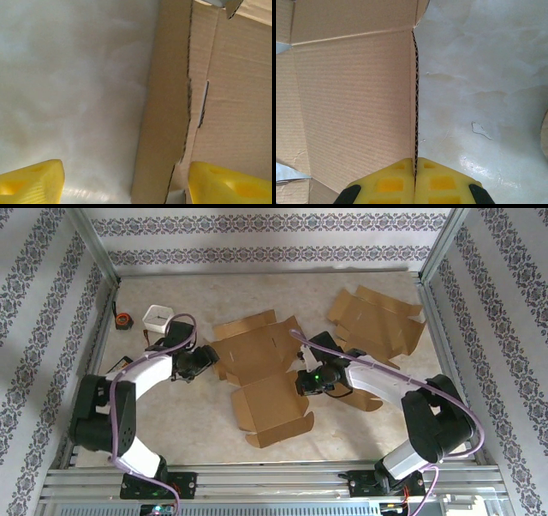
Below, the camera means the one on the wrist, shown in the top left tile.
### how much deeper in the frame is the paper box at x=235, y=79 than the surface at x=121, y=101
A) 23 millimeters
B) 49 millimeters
B

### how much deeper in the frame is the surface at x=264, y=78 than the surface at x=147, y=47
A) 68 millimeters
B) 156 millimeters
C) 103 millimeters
A

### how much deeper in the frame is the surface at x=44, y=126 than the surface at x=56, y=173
20 millimeters

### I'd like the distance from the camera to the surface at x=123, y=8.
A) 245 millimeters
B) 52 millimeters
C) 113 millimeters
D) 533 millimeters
C

